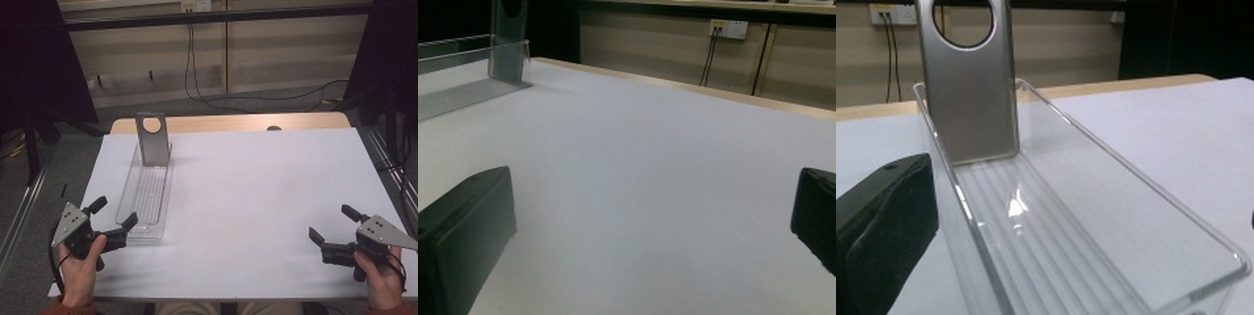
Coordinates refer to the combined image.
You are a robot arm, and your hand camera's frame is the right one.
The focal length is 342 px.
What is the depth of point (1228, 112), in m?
0.514
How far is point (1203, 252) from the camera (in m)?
0.158
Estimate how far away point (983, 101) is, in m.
0.309
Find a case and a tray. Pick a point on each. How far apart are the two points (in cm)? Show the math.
Case: pixel (967, 90), depth ~ 30.0 cm
Tray: pixel (1199, 258), depth ~ 16.1 cm
Difference across the image ~ 18.0 cm
Depth difference = 30.0 - 16.1 = 13.9 cm
Distance = sqrt(difference across the image**2 + depth difference**2) = sqrt(18.0**2 + 13.9**2) = 22.7 cm
